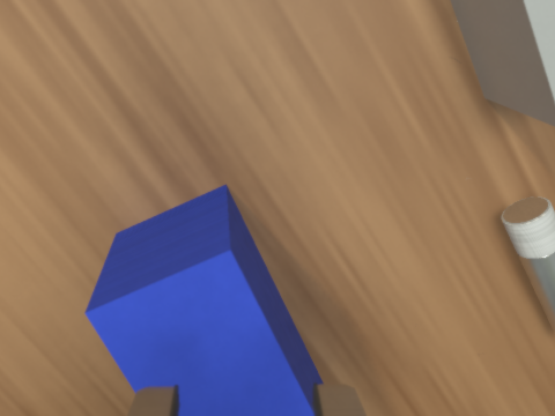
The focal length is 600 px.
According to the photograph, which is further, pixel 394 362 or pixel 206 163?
pixel 394 362

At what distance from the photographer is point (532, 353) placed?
21.0cm

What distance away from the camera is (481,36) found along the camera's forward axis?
6.19 inches

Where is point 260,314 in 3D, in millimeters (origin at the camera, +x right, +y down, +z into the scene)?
(-4, 25, 140)

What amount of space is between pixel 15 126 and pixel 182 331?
0.078 metres

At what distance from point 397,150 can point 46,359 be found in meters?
0.131

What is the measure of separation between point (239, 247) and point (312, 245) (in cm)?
4.4

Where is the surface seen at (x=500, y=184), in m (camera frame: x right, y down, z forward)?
(0.068, -0.007, 0.187)

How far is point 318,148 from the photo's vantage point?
17.7 cm

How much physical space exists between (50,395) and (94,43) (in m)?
0.118

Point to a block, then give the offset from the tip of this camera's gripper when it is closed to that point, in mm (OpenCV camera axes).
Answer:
(201, 314), offset (-12, -8, 34)

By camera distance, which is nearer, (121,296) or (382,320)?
(121,296)

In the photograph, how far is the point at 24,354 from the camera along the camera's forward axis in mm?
191

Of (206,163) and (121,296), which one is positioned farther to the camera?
(206,163)

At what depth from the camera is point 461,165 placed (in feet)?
0.602

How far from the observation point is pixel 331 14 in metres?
0.164

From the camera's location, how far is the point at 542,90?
138mm

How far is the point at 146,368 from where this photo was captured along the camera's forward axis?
0.466ft

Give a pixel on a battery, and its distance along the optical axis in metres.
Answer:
[553,270], 0.183 metres
